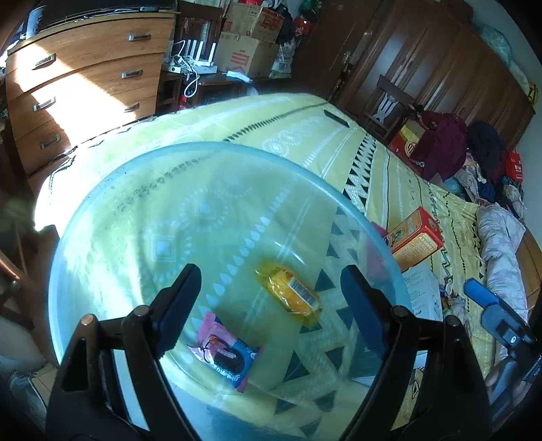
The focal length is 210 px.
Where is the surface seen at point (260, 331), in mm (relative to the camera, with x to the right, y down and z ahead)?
(-9, 144, 230)

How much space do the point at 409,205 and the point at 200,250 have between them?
79.7cm

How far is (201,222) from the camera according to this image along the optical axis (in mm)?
295

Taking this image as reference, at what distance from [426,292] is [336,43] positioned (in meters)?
2.569

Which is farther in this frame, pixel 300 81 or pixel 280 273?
pixel 300 81

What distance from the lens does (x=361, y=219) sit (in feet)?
0.876

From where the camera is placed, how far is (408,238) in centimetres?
34.3

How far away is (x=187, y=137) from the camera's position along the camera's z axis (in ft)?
1.332

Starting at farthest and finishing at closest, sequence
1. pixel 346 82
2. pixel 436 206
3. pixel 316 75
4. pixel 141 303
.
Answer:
pixel 316 75 > pixel 346 82 > pixel 436 206 > pixel 141 303

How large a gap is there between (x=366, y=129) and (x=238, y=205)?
1.910 meters

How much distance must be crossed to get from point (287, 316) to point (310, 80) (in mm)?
2572

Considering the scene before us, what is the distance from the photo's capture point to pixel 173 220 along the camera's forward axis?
27.2cm

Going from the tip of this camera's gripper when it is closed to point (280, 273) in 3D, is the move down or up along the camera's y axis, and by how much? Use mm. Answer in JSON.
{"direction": "down", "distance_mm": 41}

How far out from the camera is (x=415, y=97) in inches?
53.49

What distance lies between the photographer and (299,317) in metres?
0.256

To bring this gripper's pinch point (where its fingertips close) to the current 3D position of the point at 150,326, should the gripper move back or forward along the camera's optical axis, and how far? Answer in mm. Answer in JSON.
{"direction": "back", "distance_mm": 69}

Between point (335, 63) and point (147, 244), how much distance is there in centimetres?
252.4

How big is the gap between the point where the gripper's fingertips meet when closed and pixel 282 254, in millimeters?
196

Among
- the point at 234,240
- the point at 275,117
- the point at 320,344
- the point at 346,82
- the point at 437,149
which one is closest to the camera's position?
the point at 320,344

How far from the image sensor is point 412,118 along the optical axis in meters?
1.255

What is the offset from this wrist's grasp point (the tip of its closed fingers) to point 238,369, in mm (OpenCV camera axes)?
(-28, 118, 34)

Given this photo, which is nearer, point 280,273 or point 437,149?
point 280,273

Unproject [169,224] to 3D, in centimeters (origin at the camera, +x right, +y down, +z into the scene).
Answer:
(-13.5, 1.1, 26.5)

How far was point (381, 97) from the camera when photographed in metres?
1.510

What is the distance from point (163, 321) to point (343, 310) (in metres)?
0.295

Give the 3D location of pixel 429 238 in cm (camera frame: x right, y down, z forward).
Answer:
(31.5, 4.4, 31.5)

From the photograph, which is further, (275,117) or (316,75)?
(316,75)
